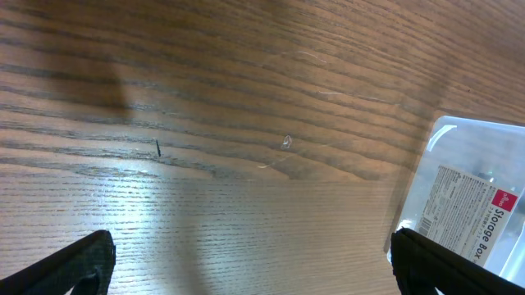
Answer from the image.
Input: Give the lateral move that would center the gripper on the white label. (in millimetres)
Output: I'd say 159mm right.
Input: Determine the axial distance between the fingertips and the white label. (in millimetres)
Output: I'd say 92mm.
